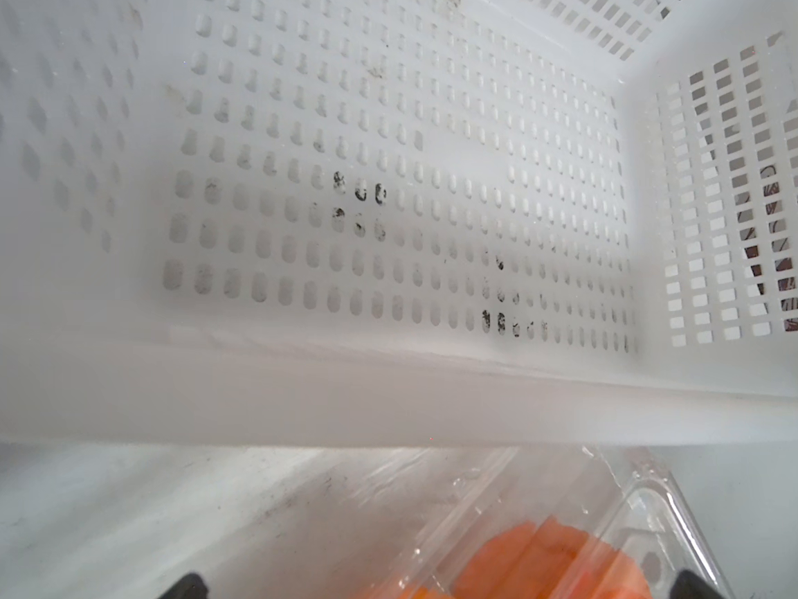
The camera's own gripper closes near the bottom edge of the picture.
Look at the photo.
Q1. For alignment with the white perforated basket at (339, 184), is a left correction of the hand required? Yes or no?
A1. yes

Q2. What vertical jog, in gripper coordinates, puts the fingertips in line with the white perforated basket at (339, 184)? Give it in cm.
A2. Move the gripper 4.8 cm up.

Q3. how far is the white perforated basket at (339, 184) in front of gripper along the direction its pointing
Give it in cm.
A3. Roughly 15.0 cm ahead of the tips.

